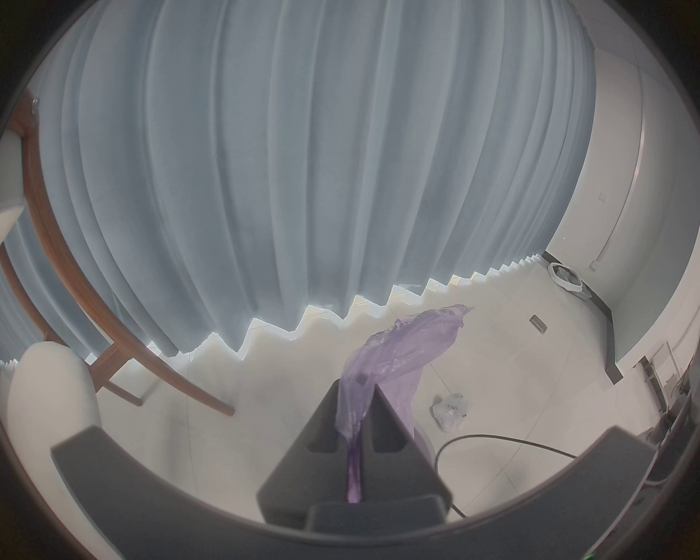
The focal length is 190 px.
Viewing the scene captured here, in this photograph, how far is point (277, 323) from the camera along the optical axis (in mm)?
607

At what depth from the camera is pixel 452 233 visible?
0.738 m

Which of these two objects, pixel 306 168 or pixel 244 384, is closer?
pixel 306 168

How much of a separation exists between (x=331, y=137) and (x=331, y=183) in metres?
0.103

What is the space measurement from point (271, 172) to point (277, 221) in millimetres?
99

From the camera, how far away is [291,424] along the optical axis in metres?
0.422

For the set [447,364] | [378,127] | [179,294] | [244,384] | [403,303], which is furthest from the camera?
[403,303]

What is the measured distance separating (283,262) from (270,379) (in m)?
0.362

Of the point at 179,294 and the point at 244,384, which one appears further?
the point at 244,384

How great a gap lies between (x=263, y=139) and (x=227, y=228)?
231mm

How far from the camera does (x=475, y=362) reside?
61.3cm

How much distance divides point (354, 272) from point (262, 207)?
32.4 centimetres

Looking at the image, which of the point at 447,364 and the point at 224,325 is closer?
the point at 224,325

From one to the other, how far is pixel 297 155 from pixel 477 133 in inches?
20.33

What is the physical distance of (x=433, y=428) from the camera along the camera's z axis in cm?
43.4

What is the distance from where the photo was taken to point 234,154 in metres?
0.278

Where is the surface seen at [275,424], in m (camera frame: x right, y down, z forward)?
(-0.203, 0.390, 0.415)

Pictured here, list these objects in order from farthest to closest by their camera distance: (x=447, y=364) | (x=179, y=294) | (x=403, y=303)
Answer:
(x=403, y=303), (x=447, y=364), (x=179, y=294)

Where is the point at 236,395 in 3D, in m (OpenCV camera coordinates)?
(-0.336, 0.337, 0.452)

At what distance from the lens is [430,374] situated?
575 millimetres

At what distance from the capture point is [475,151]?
433 millimetres

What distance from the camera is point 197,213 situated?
0.293 meters

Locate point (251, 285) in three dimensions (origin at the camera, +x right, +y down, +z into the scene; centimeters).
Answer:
(-29.1, 1.4, 52.0)
